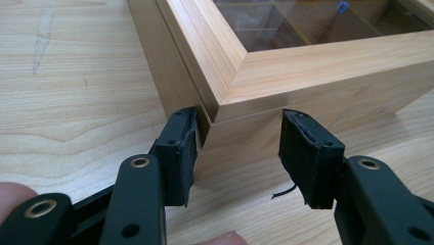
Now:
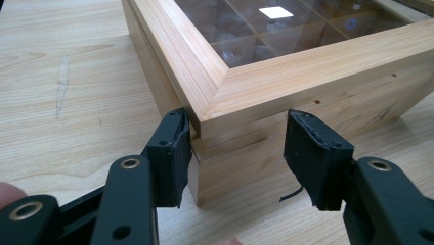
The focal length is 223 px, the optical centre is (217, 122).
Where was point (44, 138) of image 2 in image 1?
[16, 94]
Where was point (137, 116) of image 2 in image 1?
[129, 82]
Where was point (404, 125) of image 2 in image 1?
[399, 121]
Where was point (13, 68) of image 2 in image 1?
out of view
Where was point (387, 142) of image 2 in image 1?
[383, 135]
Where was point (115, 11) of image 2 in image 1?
out of view
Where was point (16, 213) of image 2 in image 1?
on the gripper
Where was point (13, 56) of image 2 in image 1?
out of view
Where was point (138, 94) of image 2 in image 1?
[131, 59]
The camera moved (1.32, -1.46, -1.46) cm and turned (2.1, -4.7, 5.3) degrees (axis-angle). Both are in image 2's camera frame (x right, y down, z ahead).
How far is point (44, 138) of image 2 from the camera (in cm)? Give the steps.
Same point in image 1: (16, 94)
Lens distortion: small
Without the rotation = (16, 94) rotated by (-2.1, 4.7, -5.3) degrees = (46, 120)
Shift in y = 120 − 138 = -18 px
Pixels from centre = 120 − 122 = -2 px
Depth = (focal length × move down − pixels from centre × move ahead) ÷ shift = (223 × (-1.46) − (-2) × (-1.46)) ÷ (-18) = (-325.58 − 2.92) ÷ (-18) = -328.5 ÷ (-18) = 18.2 cm
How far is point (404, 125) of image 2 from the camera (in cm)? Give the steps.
Same point in image 1: (399, 121)
Lens distortion: small
Without the rotation = (399, 121) rotated by (-2.1, 4.7, -5.3) degrees = (431, 110)
Shift in x = 431 − 404 = 27 px
Pixels from centre = 431 − 217 = 214 px
Depth = (focal length × move right − pixels from centre × move ahead) ÷ shift = (223 × 1.32 − 214 × (-1.46)) ÷ 27 = (294.36 − (-312.44)) ÷ 27 = 606.8 ÷ 27 = 22.5 cm
